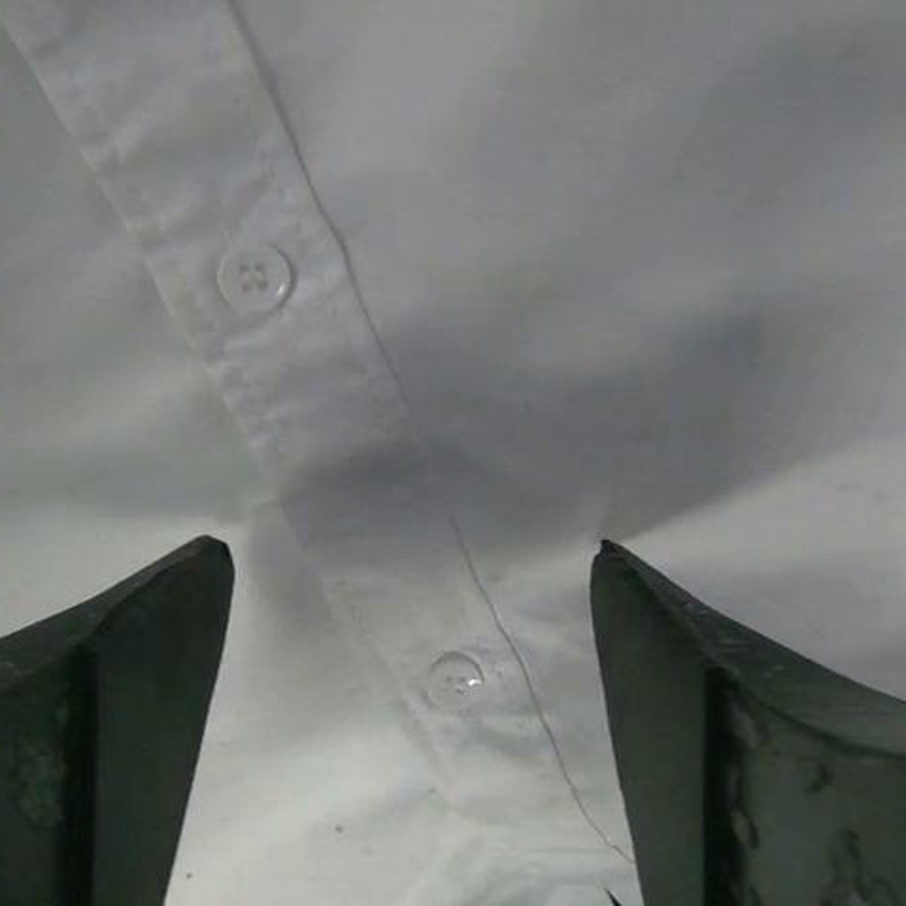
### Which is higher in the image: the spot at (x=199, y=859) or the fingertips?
The fingertips

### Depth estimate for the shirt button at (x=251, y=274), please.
About 0.13m

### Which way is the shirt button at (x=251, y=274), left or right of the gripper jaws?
Left

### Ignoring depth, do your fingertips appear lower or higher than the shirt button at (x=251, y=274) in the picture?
Lower

